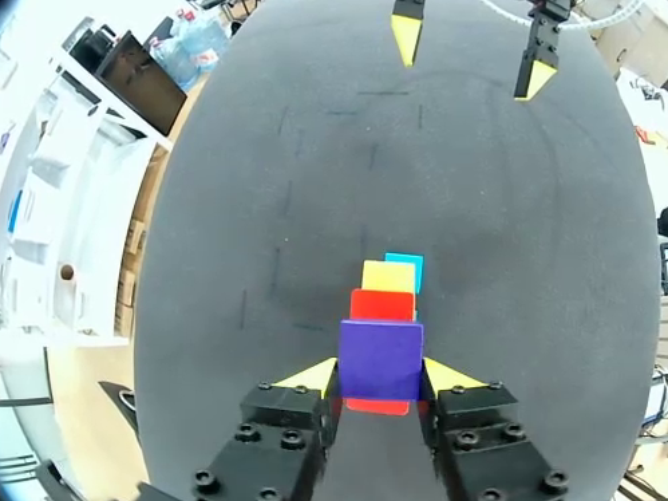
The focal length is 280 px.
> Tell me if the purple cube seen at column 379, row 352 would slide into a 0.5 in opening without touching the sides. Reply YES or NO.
NO
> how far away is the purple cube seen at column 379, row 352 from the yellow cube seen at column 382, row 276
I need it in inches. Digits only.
3
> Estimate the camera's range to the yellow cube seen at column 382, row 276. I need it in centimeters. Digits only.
17
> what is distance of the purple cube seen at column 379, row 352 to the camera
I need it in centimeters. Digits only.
10
